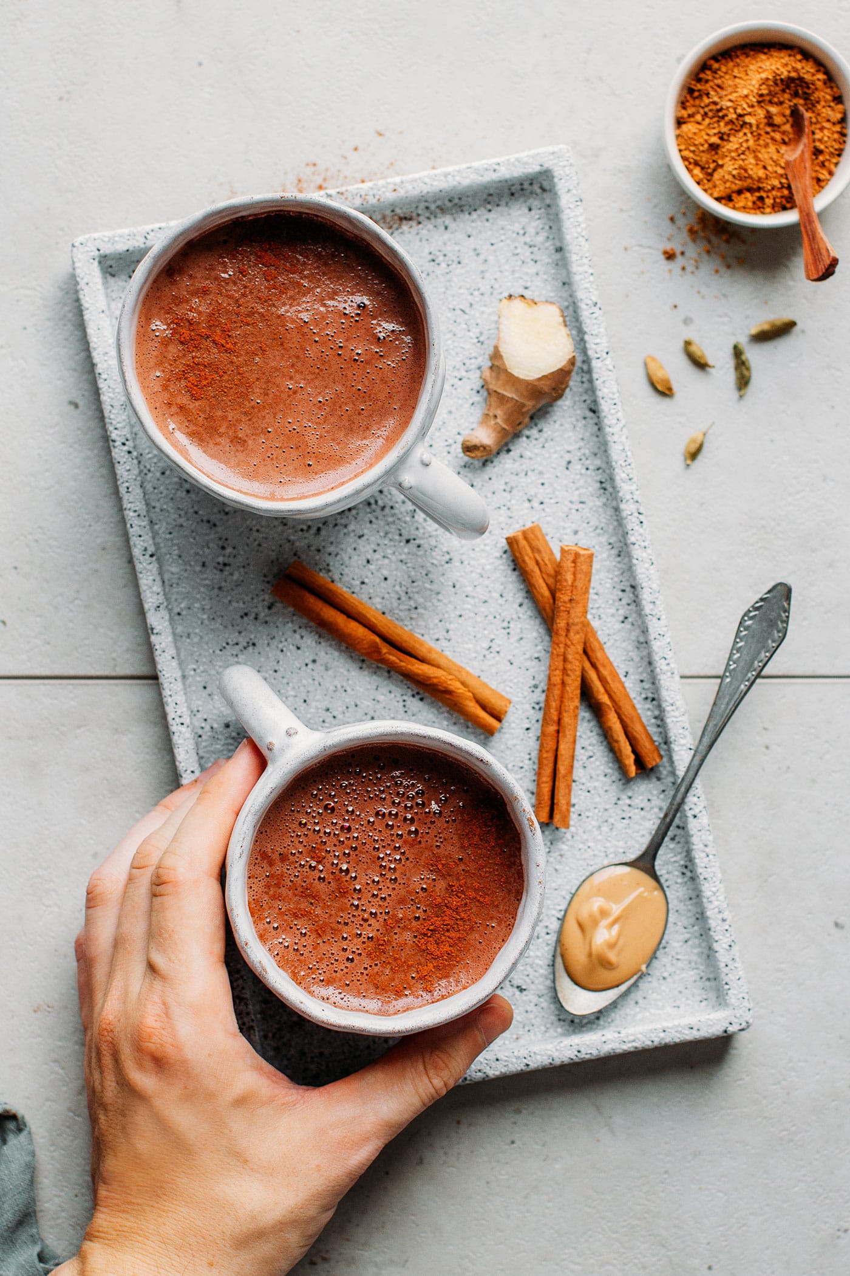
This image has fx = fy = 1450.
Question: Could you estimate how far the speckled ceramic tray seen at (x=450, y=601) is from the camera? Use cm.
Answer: about 44.3 centimeters

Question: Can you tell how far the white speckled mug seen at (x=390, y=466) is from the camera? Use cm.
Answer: about 39.0 centimeters

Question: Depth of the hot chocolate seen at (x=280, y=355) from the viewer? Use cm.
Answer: about 39.8 centimeters

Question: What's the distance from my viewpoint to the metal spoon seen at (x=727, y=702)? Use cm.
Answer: about 44.2 centimeters

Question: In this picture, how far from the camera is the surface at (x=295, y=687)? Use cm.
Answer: about 43.8 centimeters

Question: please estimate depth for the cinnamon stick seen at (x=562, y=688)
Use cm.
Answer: about 43.6 centimeters

